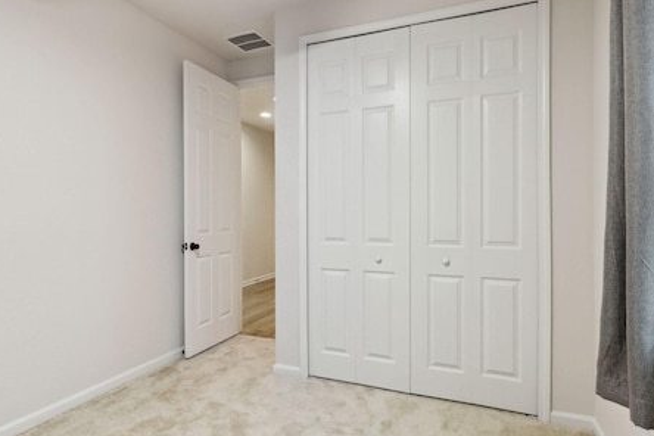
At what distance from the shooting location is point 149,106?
3.02 m

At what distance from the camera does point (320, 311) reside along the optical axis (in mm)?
2823

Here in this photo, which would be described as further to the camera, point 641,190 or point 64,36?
point 64,36

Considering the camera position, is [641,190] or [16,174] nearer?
[641,190]

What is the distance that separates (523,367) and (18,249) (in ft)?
9.28

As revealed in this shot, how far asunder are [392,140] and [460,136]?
1.32ft

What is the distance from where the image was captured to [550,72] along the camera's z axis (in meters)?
2.29

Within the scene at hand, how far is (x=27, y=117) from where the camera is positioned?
7.21ft

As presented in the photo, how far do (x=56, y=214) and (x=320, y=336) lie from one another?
5.92 feet

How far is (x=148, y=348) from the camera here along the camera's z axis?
116 inches

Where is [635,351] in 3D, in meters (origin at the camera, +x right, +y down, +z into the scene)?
(0.86, 0.37, 1.17)

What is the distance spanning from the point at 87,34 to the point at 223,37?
3.71ft

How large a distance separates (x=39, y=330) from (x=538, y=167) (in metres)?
2.90

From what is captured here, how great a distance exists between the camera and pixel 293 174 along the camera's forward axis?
2.88 meters

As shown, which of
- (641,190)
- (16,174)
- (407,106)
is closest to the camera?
(641,190)

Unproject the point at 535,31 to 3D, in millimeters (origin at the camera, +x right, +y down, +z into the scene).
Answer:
(1126, -1007, 2329)

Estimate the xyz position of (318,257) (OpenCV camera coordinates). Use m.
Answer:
(-0.06, 0.27, 2.82)

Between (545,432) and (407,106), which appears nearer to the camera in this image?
(545,432)

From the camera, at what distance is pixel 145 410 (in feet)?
7.67

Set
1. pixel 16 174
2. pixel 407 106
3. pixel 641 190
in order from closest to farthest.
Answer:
1. pixel 641 190
2. pixel 16 174
3. pixel 407 106

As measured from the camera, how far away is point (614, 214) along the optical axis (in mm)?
1403

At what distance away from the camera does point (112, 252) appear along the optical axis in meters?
2.70

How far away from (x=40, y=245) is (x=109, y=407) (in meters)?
1.03
